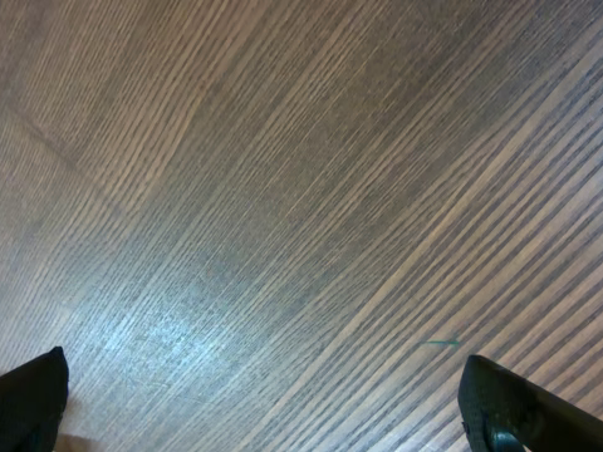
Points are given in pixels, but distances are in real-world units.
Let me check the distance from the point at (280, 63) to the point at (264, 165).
4.6 cm
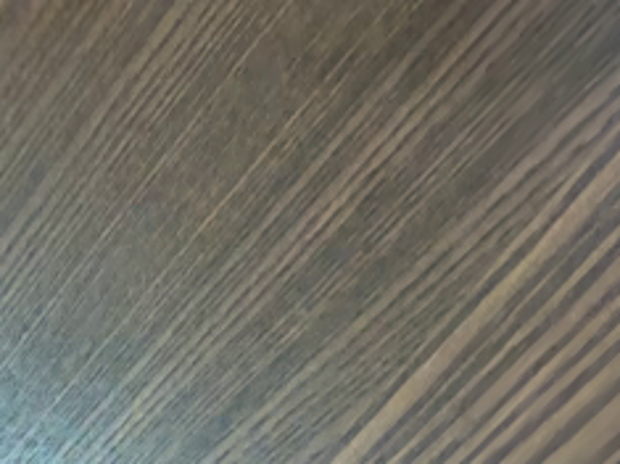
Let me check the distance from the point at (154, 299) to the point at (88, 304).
1.6 cm
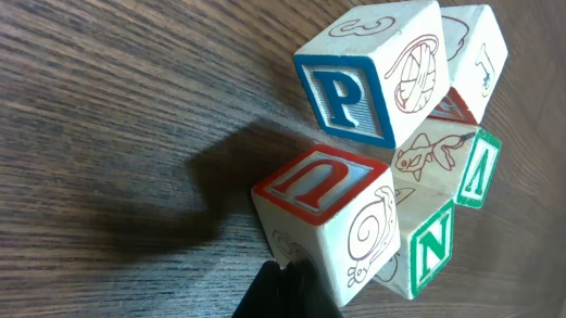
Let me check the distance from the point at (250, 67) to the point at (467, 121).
8.3 cm
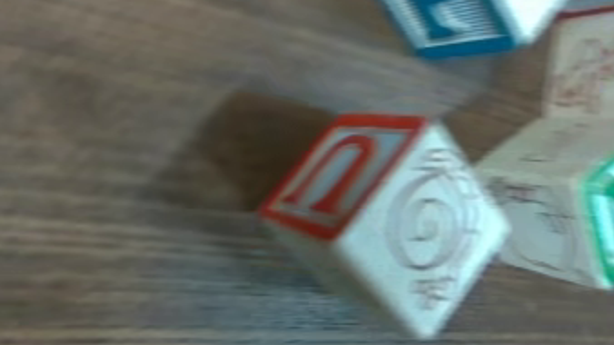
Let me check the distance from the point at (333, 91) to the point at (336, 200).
3.2 cm
